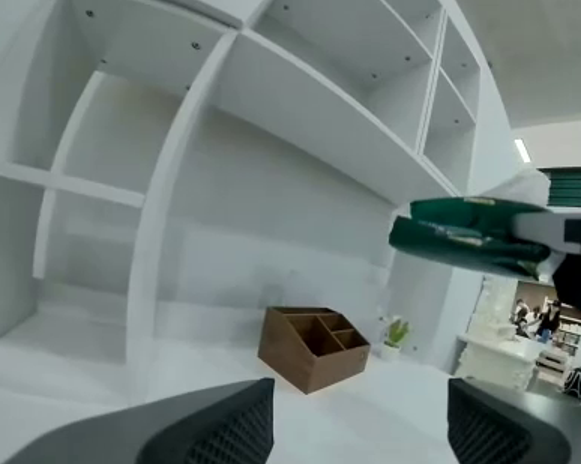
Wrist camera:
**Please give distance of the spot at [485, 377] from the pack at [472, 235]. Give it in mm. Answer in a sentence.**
As the crow flies, the spot at [485, 377] to the pack at [472, 235] is 1331 millimetres.

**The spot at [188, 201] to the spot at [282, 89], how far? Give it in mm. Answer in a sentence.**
The spot at [188, 201] and the spot at [282, 89] sit about 308 millimetres from each other.

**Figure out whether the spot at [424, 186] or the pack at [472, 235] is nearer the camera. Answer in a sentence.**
In this photo, of the pack at [472, 235] and the spot at [424, 186], the one closer to the camera is the pack at [472, 235].

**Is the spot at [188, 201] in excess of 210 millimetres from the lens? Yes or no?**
yes

